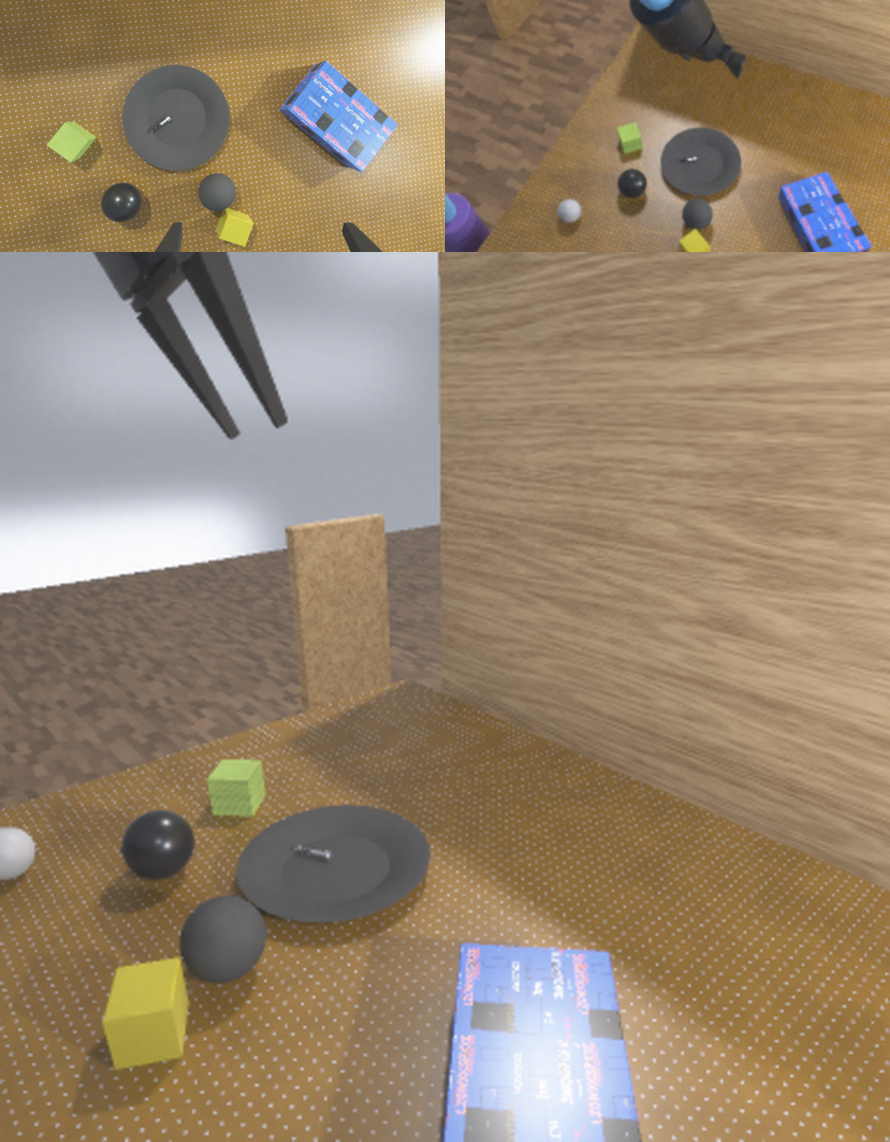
Prompt: I want to know how far the ball at (217, 192) is from the camera. [inches]
Response: 17.5 inches.

Prompt: how far away is the point at (132, 145) from the camera in this shot
[inches]
Response: 18.4 inches.

Prompt: the depth at the block at (234, 226) in inches?
Response: 18.3 inches.

